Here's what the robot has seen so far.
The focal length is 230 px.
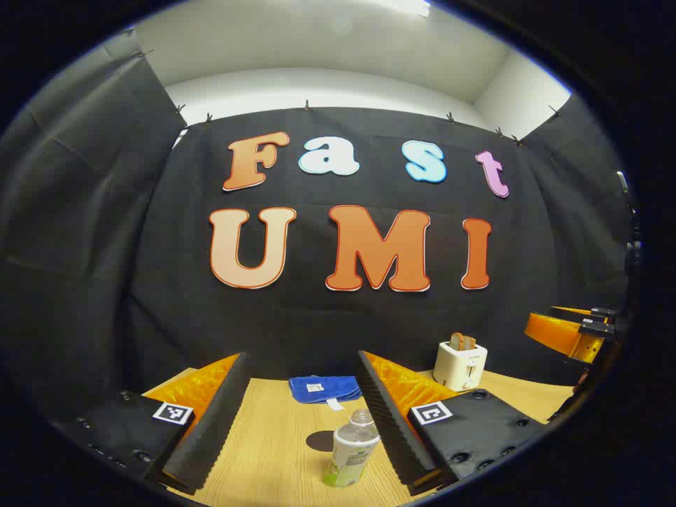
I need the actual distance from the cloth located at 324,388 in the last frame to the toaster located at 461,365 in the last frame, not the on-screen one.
0.394 meters
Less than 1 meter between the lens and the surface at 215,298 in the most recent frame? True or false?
true
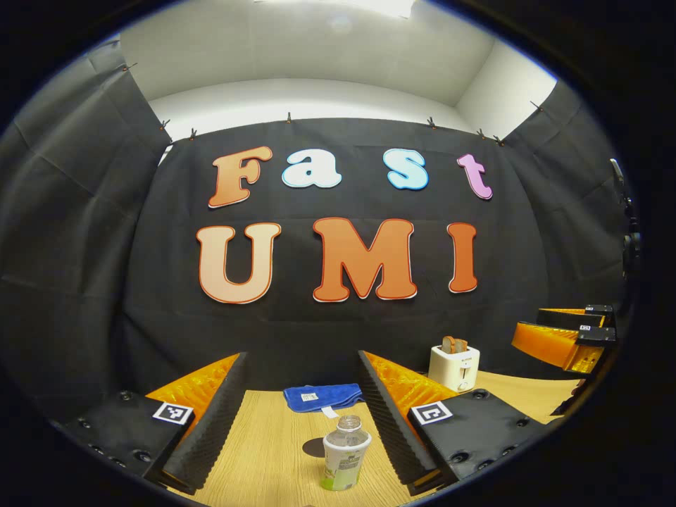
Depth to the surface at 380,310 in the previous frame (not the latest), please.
0.646 meters
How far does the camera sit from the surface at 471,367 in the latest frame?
0.470 meters
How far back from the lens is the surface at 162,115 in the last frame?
0.882 meters
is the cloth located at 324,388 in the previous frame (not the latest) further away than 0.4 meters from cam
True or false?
true
